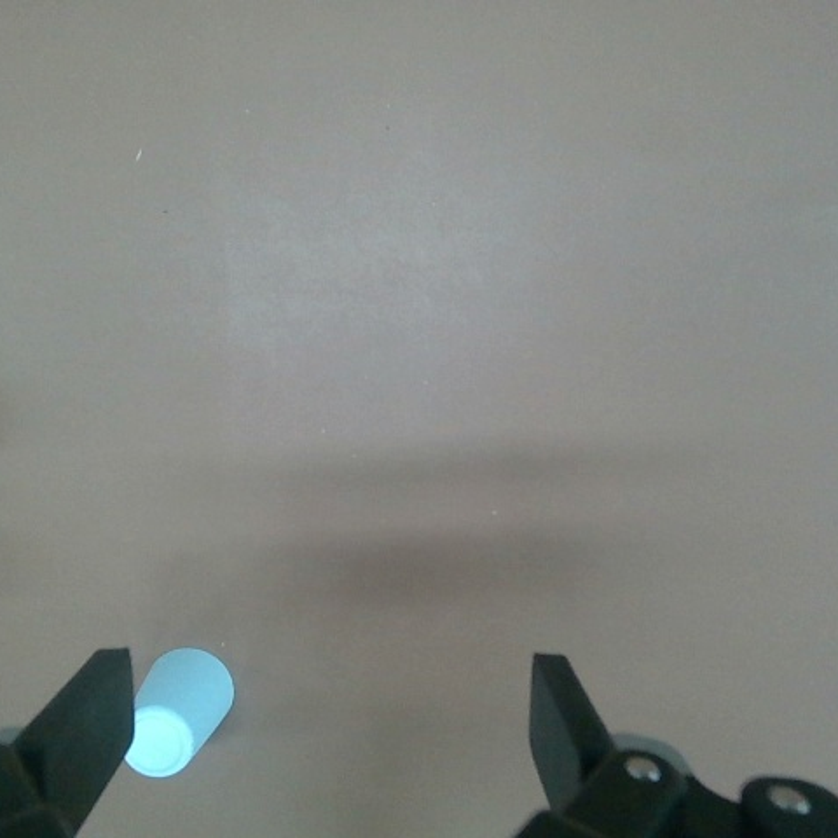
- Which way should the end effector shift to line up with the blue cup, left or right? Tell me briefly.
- Left for the blue cup.
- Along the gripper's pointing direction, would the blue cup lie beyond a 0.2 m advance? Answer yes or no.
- Yes
